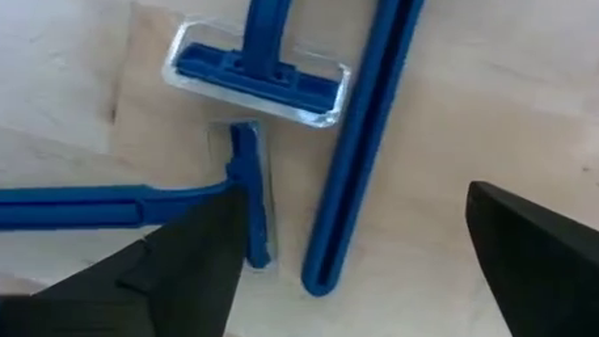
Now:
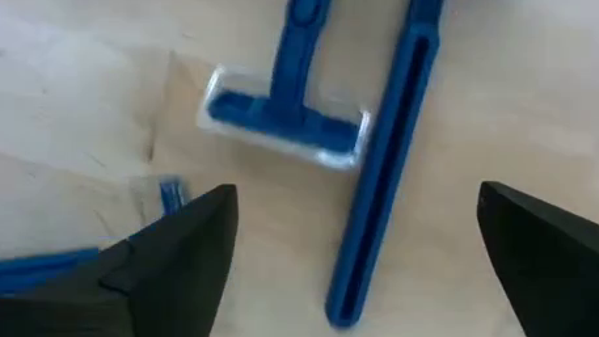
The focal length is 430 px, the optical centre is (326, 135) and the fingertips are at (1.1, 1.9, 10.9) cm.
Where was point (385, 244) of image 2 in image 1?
[363, 209]
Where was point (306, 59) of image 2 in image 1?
[281, 10]
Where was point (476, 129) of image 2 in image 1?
[460, 87]
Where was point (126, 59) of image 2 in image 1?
[82, 9]
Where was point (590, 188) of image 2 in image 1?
[576, 150]
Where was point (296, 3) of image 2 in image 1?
out of view
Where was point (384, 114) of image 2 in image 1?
[366, 72]
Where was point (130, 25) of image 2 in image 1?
out of view
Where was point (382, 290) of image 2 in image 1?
[358, 255]
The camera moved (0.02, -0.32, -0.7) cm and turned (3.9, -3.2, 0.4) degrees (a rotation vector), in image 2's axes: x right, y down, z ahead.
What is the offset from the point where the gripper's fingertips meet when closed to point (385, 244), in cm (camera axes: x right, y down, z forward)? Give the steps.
Same point in image 1: (363, 209)
Lens distortion: small
With the camera's turn undone = (363, 209) rotated by (-3.9, 3.2, -0.4) degrees = (389, 240)
Disparity in x = 389 - 385 = 4 px, too small to triangulate
Estimated depth ≈ 12.3 cm
Right of the camera = (x - centre x) · depth / focal length = (385 - 326) · 12.3 / 430 = 1.7 cm
Down from the camera = (y - centre y) · depth / focal length = (244 - 135) · 12.3 / 430 = 3.1 cm
Offset = (right, down, depth) - fingertips = (1.7, 3.1, 12.3) - (1.1, 1.9, 10.9) = (0.6, 1.2, 1.4) cm
Is that point where the fingertips would close? maybe
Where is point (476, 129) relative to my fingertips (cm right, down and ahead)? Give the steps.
Same point in image 1: (460, 87)
Lens distortion: small
With the camera's turn undone = (460, 87) rotated by (-3.9, 3.2, -0.4) degrees = (486, 115)
Disparity in y = 115 - 129 = -14 px
Pixels from centre = 115 - 135 = -20 px
Depth = (focal length · move down - pixels from centre · move ahead) / disparity = (430 · (-0.32) - (-20) · (-0.7)) / (-14) = (-137.6 - 14) / (-14) = -151.6 / (-14) = 10.8 cm
Right of the camera = (x - centre x) · depth / focal length = (476 - 326) · 10.8 / 430 = 3.8 cm
Down from the camera = (y - centre y) · depth / focal length = (129 - 135) · 10.8 / 430 = -0.2 cm
Offset = (right, down, depth) - fingertips = (3.8, -0.2, 10.8) - (1.1, 1.9, 10.9) = (2.7, -2.1, -0.1) cm
Is that point where the fingertips would close? no
